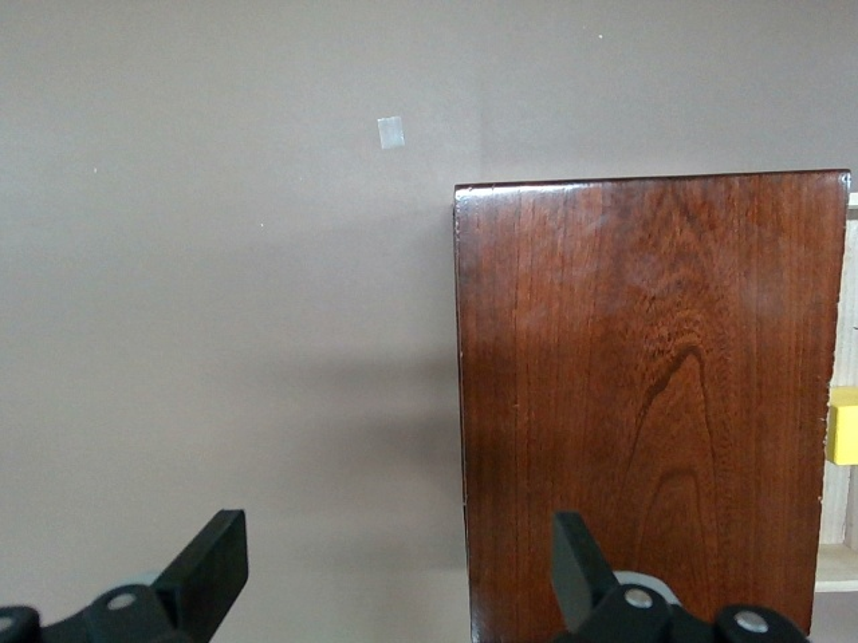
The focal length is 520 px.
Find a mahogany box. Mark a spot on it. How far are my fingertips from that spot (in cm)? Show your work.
Where the fingertips would meet: pixel (400, 523), depth: about 16.4 cm
Mahogany box: pixel (644, 403), depth: about 35.8 cm
Ahead = object depth - fingertip depth = 35.8 - 16.4 = 19.4 cm
Right of the fingertips: about 15.6 cm
Down from the fingertips: about -0.9 cm
Total distance = sqrt(ahead^2 + right^2 + down^2) = sqrt(19.4^2 + 15.6^2 + (-0.9)^2) = 24.9 cm
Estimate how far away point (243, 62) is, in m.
0.519
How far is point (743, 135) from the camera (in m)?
0.524
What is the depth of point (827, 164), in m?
0.527
